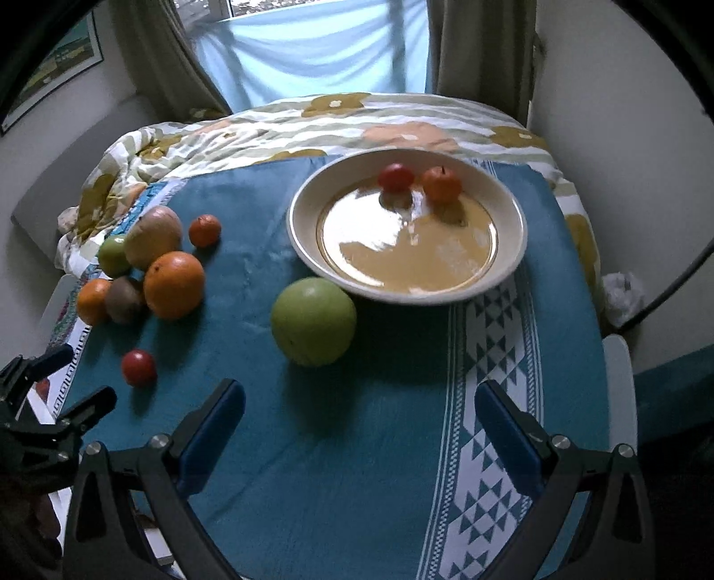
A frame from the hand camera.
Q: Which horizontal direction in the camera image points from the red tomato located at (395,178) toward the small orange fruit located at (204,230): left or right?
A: left
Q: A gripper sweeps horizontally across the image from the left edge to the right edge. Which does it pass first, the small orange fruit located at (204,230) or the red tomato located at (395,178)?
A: the small orange fruit
